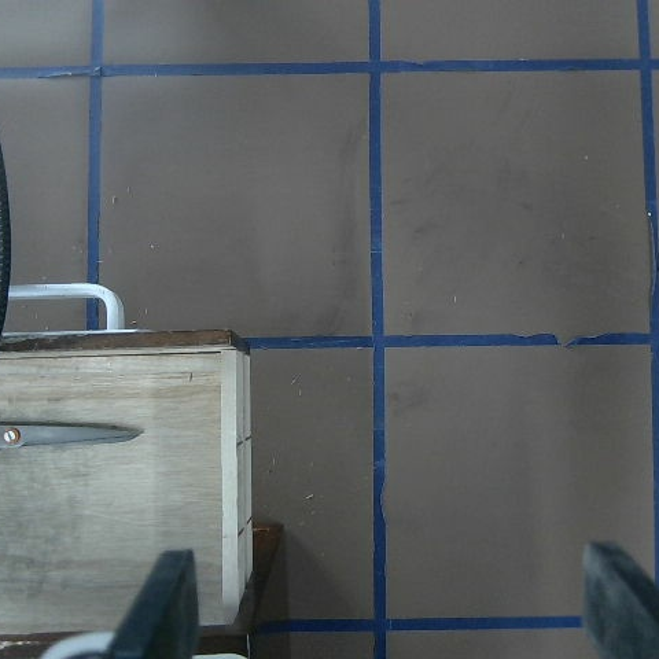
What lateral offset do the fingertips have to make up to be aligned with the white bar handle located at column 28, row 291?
0.208 metres left

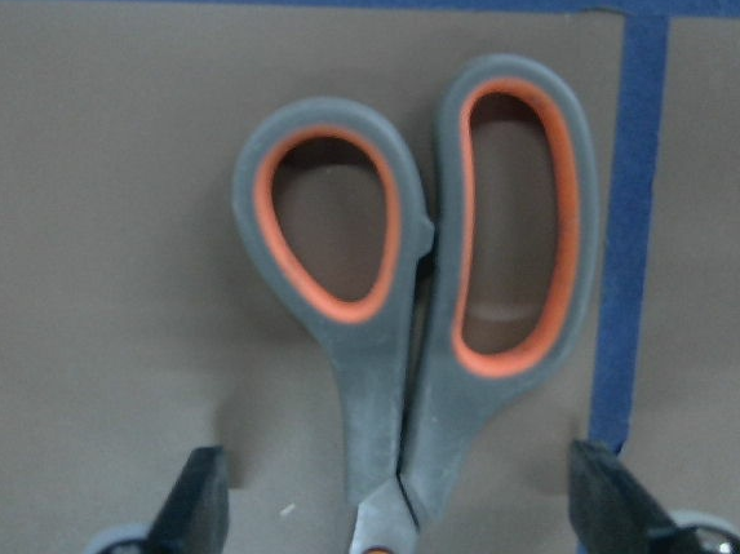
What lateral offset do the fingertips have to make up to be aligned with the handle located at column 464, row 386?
0.015 metres right

